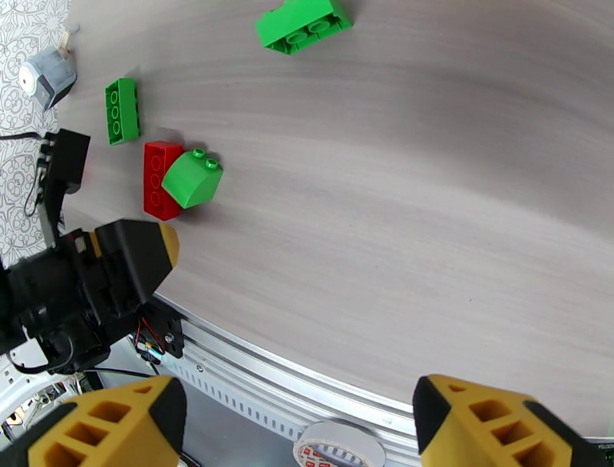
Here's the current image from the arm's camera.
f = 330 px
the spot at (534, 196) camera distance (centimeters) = 14.4
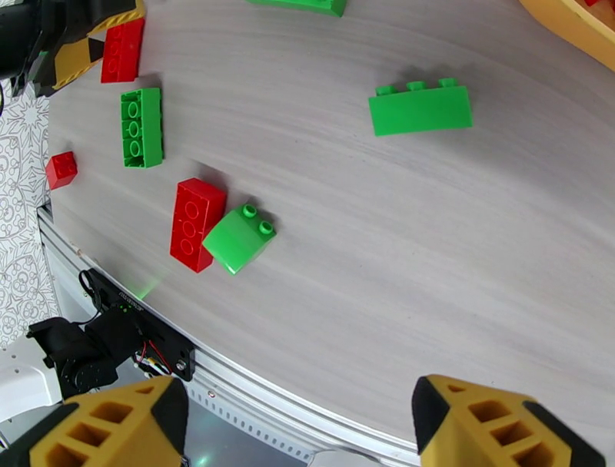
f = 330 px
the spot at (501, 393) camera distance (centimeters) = 6.8
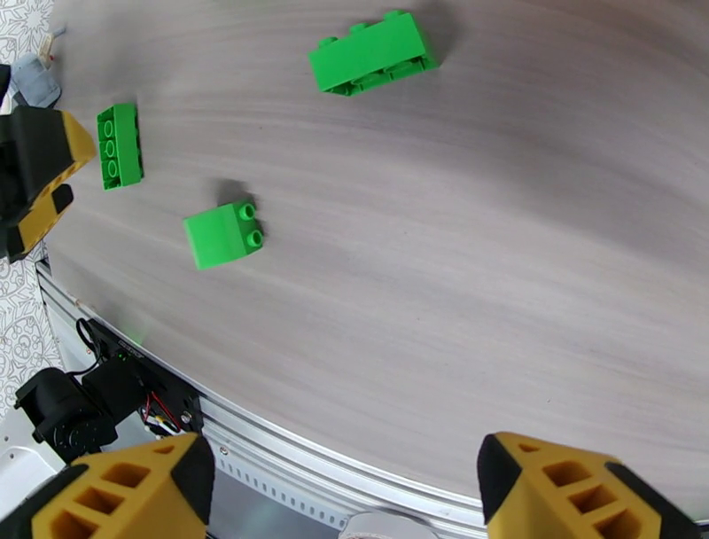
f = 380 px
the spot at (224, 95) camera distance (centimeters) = 19.4
